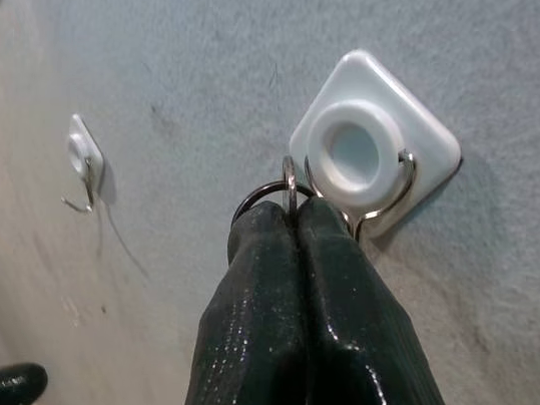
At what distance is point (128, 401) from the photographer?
16.38 inches

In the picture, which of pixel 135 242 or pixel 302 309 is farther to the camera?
pixel 135 242

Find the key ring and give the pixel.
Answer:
(271, 190)

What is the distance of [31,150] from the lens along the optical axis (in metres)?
0.383

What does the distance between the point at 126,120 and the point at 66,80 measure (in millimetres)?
81

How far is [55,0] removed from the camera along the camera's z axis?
0.790 ft

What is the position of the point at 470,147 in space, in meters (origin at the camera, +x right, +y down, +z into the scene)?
(0.050, -0.013, 0.099)

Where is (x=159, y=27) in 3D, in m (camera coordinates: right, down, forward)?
(-0.048, -0.076, 0.174)

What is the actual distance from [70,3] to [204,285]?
176mm

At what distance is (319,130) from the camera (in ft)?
0.395

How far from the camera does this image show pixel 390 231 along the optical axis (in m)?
0.124

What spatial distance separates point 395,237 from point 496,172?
0.035m

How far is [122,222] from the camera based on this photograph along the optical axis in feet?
0.901

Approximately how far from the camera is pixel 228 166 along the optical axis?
0.170 metres

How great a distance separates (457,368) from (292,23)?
0.117 meters

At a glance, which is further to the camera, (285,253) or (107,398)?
(107,398)

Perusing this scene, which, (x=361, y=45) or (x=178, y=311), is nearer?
(x=361, y=45)

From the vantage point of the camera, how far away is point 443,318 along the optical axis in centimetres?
11.9
